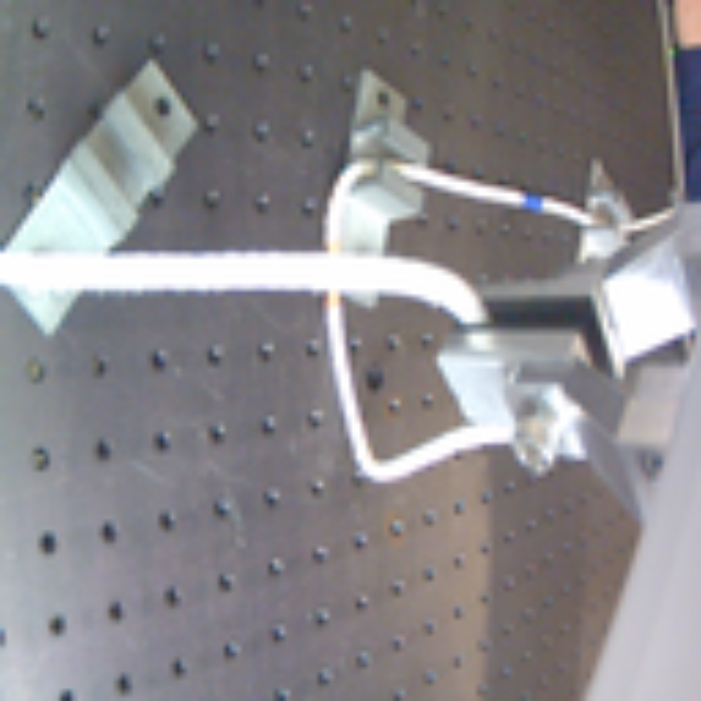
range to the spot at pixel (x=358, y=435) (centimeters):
27.2
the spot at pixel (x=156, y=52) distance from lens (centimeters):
22.0
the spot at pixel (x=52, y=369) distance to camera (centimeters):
19.5
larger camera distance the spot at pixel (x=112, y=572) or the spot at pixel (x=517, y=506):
spot at pixel (x=517, y=506)
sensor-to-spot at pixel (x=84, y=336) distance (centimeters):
20.2
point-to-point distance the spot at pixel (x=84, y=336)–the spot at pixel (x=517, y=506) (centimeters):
27.8
